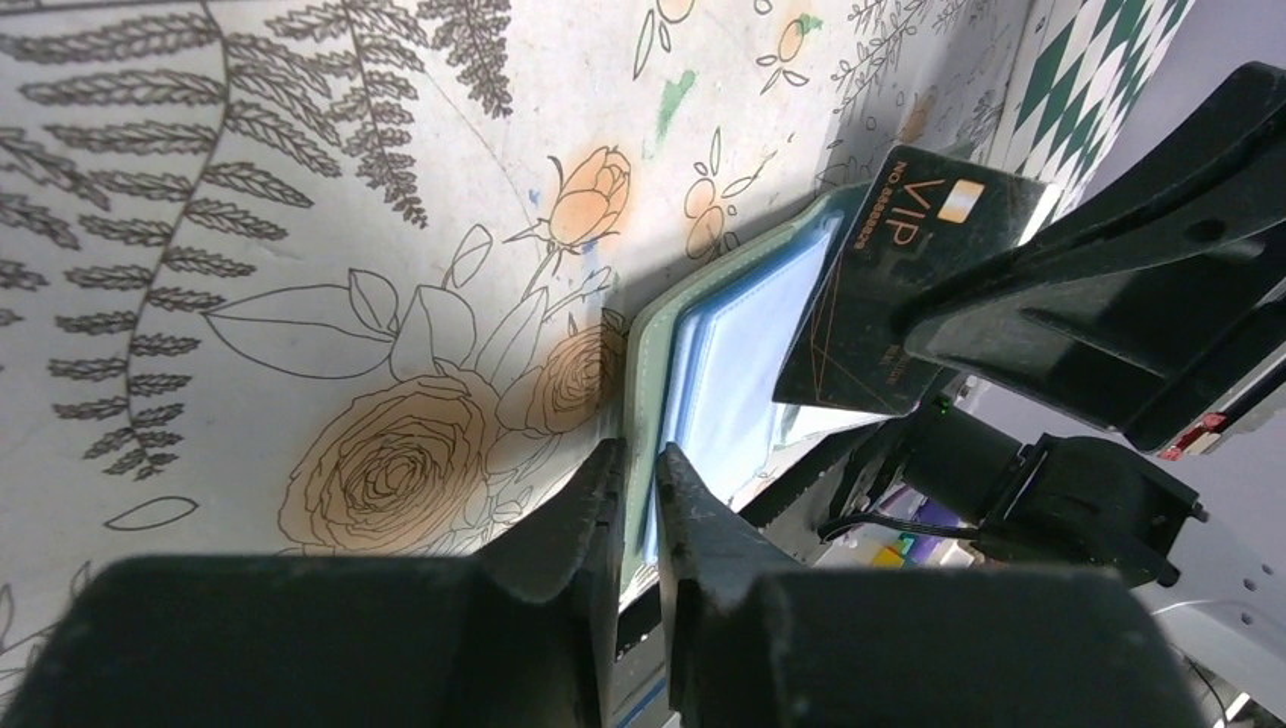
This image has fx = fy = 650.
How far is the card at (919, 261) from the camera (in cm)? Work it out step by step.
Physical size ≈ 8.1 cm
Opposite edges: (830, 407), (979, 165)
Size in pixels = √((979 - 830)² + (407 - 165)²) = 284 px
Distance = focal length · physical size / size in pixels = 650 · 8.1 / 284 = 18.5 cm
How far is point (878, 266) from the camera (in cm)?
18.2
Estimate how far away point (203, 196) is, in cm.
6.8
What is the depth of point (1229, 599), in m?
0.33
